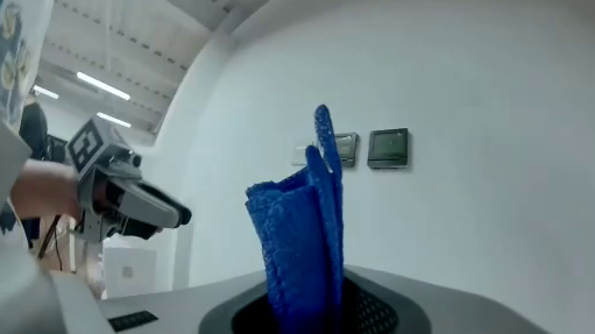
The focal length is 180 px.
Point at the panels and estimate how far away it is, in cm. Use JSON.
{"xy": [390, 149], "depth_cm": 36.0}
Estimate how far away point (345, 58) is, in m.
0.541
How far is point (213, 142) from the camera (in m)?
1.001
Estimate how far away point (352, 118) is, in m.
0.454
